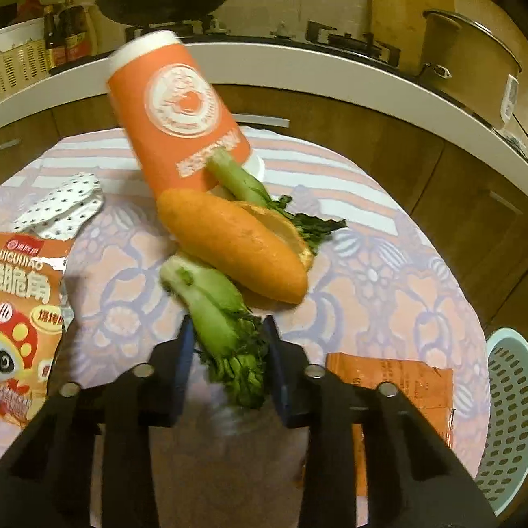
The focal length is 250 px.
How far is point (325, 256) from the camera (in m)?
0.15
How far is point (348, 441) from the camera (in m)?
0.05
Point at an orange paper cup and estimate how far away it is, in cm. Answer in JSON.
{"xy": [173, 116], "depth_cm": 11.0}
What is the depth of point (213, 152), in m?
0.13
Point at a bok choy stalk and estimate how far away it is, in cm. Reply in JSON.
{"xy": [234, 352], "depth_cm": 10.2}
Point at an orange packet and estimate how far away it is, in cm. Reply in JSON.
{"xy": [31, 301], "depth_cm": 9.7}
